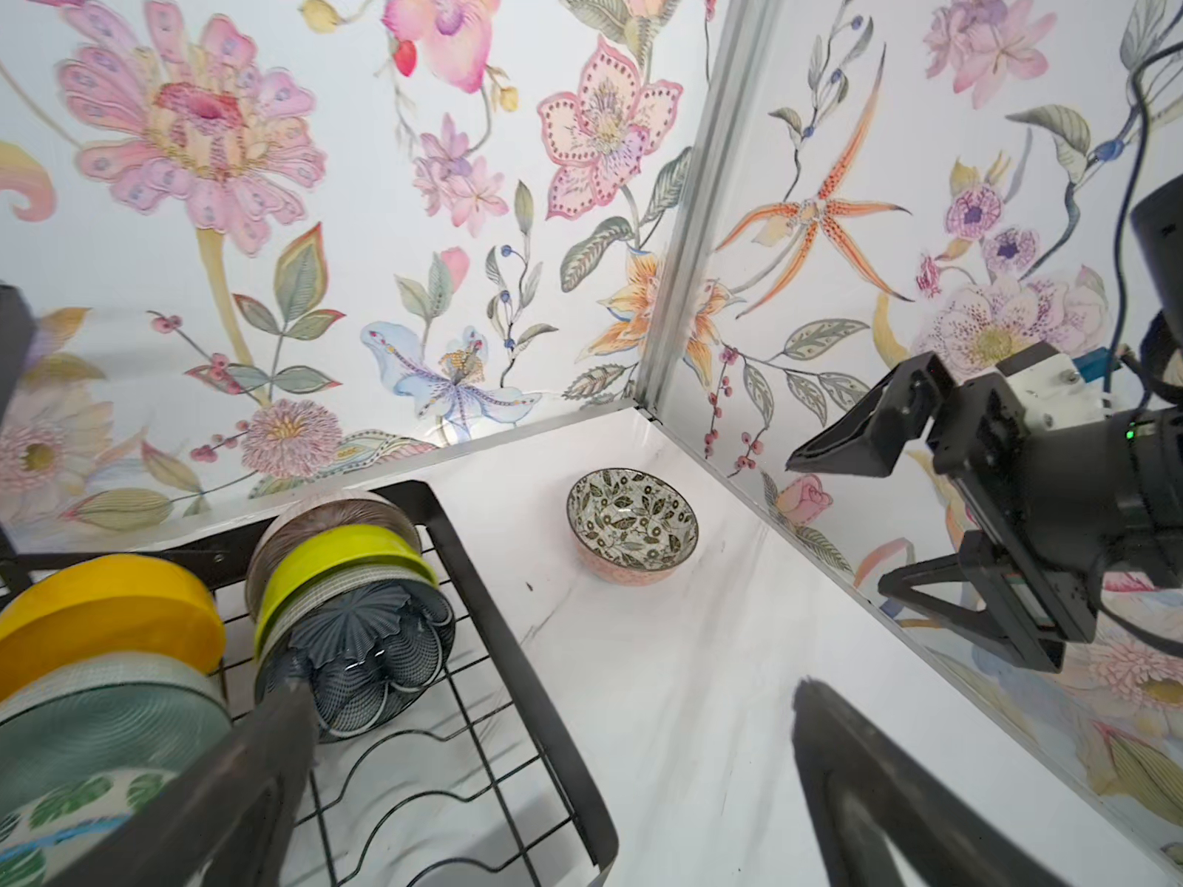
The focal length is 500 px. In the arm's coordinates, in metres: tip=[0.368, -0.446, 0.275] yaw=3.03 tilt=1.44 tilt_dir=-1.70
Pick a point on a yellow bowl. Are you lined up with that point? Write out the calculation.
Yellow bowl: pixel (91, 607)
Going straight down, the gripper lands: below the image
Offset right in the image: about -0.219 m
Offset up in the image: about 0.119 m
Image right, in the arm's axes = (cos(yaw), sin(yaw)) = (cos(3.03), sin(3.03)) = (-0.994, 0.111)
Image up, in the arm's axes = (-sin(yaw), cos(yaw)) = (-0.111, -0.994)
Move = offset right * image right + offset up * image up = -0.219 * (-0.994, 0.111) + 0.119 * (-0.111, -0.994) = (0.204, -0.143) m
Target = tip + move = (0.368, -0.446) + (0.204, -0.143) = (0.572, -0.589) m
Distance to move = sqrt(0.204^2 + (-0.143)^2) = 0.249 m
Lined up (within 0.02 m)? 0.249 >= 0.02, so no
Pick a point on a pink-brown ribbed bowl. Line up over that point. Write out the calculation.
Pink-brown ribbed bowl: pixel (327, 514)
Going straight down, the gripper lands: below the image
Offset right in the image: about -0.125 m
Offset up in the image: about 0.193 m
Image right, in the arm's axes = (cos(yaw), sin(yaw)) = (cos(3.03), sin(3.03)) = (-0.994, 0.111)
Image up, in the arm's axes = (-sin(yaw), cos(yaw)) = (-0.111, -0.994)
Move = offset right * image right + offset up * image up = -0.125 * (-0.994, 0.111) + 0.193 * (-0.111, -0.994) = (0.103, -0.206) m
Target = tip + move = (0.368, -0.446) + (0.103, -0.206) = (0.471, -0.652) m
Distance to move = sqrt(0.103^2 + (-0.206)^2) = 0.230 m
Lined up already (within 0.02 m)? 0.230 >= 0.02, so no
